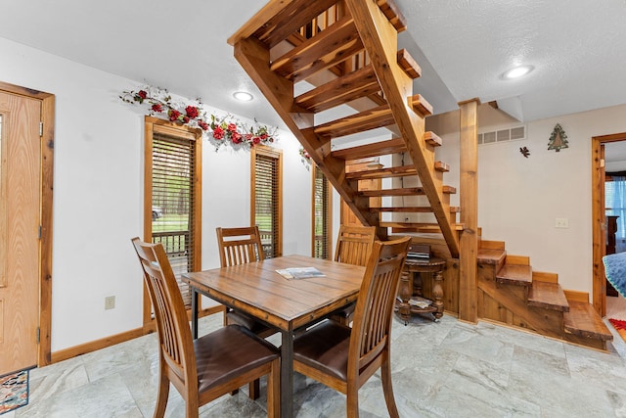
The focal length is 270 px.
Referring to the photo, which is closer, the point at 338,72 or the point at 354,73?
the point at 354,73

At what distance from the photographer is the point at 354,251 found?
8.18 feet

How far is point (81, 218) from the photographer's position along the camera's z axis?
7.43ft

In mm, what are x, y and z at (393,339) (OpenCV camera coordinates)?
(764, 1231, 2520)

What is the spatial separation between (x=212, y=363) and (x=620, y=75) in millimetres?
3733

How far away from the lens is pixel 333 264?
87.5 inches

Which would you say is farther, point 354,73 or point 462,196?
point 462,196

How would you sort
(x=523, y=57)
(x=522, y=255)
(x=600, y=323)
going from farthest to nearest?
1. (x=522, y=255)
2. (x=600, y=323)
3. (x=523, y=57)

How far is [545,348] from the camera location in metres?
2.34

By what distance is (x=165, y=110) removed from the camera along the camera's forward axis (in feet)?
8.93

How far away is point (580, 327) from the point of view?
94.5 inches

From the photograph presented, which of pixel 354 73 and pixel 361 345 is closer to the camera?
pixel 361 345

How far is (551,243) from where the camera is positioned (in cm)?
324

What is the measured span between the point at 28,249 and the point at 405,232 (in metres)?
3.75

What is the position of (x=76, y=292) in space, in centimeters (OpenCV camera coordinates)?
(-198, 70, 223)

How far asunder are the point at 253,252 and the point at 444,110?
9.56ft

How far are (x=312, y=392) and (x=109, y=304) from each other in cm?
196

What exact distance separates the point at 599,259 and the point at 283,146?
406cm

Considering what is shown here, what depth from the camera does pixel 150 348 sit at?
7.64ft

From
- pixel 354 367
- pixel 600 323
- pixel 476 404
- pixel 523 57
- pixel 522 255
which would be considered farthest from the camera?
pixel 522 255

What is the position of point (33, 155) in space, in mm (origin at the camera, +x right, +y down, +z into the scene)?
(-2149, -414, 2049)

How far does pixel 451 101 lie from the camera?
3098 mm

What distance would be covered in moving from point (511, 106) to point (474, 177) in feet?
3.79
